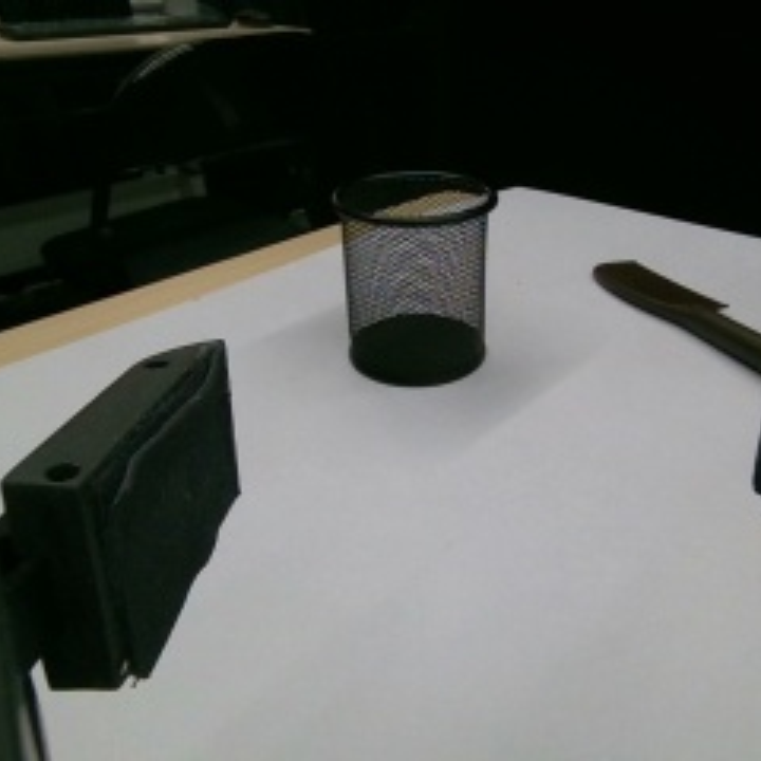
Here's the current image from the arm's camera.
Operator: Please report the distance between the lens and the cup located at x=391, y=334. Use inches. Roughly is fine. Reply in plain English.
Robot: Along the camera's viewing axis, the cup located at x=391, y=334 is 15 inches out.
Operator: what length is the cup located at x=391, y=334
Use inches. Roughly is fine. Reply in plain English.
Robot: A ruler laid along the cup located at x=391, y=334 would read about 5 inches.
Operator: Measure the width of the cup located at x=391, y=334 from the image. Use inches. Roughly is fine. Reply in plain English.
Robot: The cup located at x=391, y=334 measures 3 inches across.
